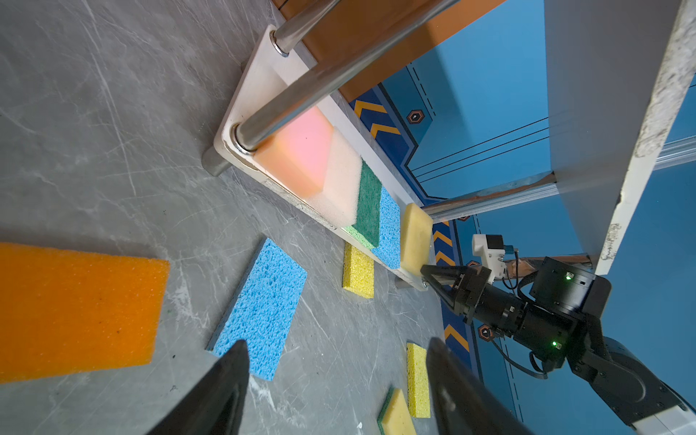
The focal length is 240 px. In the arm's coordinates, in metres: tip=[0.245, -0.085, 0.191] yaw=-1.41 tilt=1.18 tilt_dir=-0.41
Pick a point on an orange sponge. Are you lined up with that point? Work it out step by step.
Orange sponge: at (81, 307)
Going straight down, the gripper lands at: (154, 344)
Error right in the image: about -0.052 m
Error up in the image: about 0.022 m
Image right, in the arm's axes = (cos(yaw), sin(yaw)) = (cos(-1.41), sin(-1.41)) = (0.160, -0.987)
Image up, in the arm's axes = (-sin(yaw), cos(yaw)) = (0.987, 0.160)
Move = error right * image right + error up * image up = -0.052 * (0.160, -0.987) + 0.022 * (0.987, 0.160) = (0.013, 0.055) m
New position = tip + move = (0.245, -0.085) + (0.013, 0.055) = (0.258, -0.030) m
Length of the move = sqrt(0.013^2 + 0.055^2) = 0.057 m
Lined up (within 0.02 m)? 0.057 >= 0.02, so no
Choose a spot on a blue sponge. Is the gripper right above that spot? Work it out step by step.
Blue sponge: at (259, 313)
Going straight down, the gripper lands at: (154, 344)
Error right in the image: about 0.085 m
Error up in the image: about 0.025 m
Image right, in the arm's axes = (cos(yaw), sin(yaw)) = (cos(-1.41), sin(-1.41)) = (0.160, -0.987)
Image up, in the arm's axes = (-sin(yaw), cos(yaw)) = (0.987, 0.160)
Move = error right * image right + error up * image up = 0.085 * (0.160, -0.987) + 0.025 * (0.987, 0.160) = (0.038, -0.080) m
New position = tip + move = (0.245, -0.085) + (0.038, -0.080) = (0.283, -0.165) m
Length of the move = sqrt(0.038^2 + (-0.080)^2) = 0.089 m
Lined up (within 0.02 m)? 0.089 >= 0.02, so no
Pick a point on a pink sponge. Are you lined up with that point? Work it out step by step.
Pink sponge: at (291, 154)
Going straight down, the gripper lands at: (154, 344)
Error right in the image: about 0.041 m
Error up in the image: about 0.151 m
Image right, in the arm's axes = (cos(yaw), sin(yaw)) = (cos(-1.41), sin(-1.41)) = (0.160, -0.987)
Image up, in the arm's axes = (-sin(yaw), cos(yaw)) = (0.987, 0.160)
Move = error right * image right + error up * image up = 0.041 * (0.160, -0.987) + 0.151 * (0.987, 0.160) = (0.156, -0.016) m
New position = tip + move = (0.245, -0.085) + (0.156, -0.016) = (0.401, -0.101) m
Length of the move = sqrt(0.156^2 + (-0.016)^2) = 0.157 m
Lined up (within 0.02 m)? 0.157 >= 0.02, so no
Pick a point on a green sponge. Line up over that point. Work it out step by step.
Green sponge: at (363, 231)
Going straight down, the gripper lands at: (154, 344)
Error right in the image: about 0.186 m
Error up in the image: about 0.123 m
Image right, in the arm's axes = (cos(yaw), sin(yaw)) = (cos(-1.41), sin(-1.41)) = (0.160, -0.987)
Image up, in the arm's axes = (-sin(yaw), cos(yaw)) = (0.987, 0.160)
Move = error right * image right + error up * image up = 0.186 * (0.160, -0.987) + 0.123 * (0.987, 0.160) = (0.151, -0.164) m
New position = tip + move = (0.245, -0.085) + (0.151, -0.164) = (0.396, -0.249) m
Length of the move = sqrt(0.151^2 + (-0.164)^2) = 0.223 m
Lined up before moving (within 0.02 m)? 0.223 >= 0.02, so no
